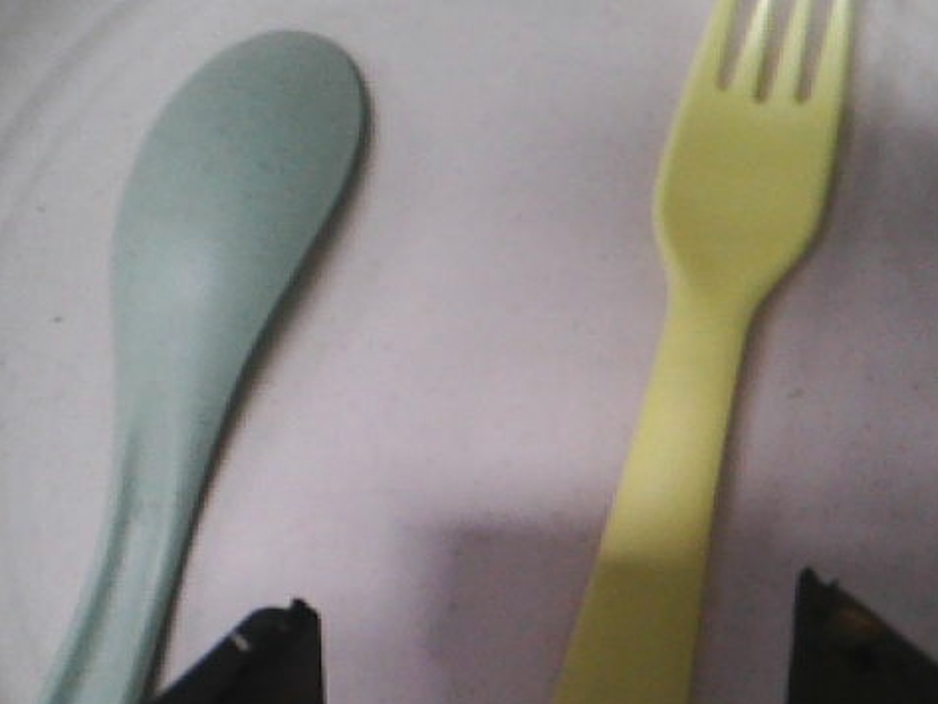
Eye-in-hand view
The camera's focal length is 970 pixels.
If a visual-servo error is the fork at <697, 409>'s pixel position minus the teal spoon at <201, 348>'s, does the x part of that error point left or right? right
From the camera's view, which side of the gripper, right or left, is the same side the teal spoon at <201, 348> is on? left
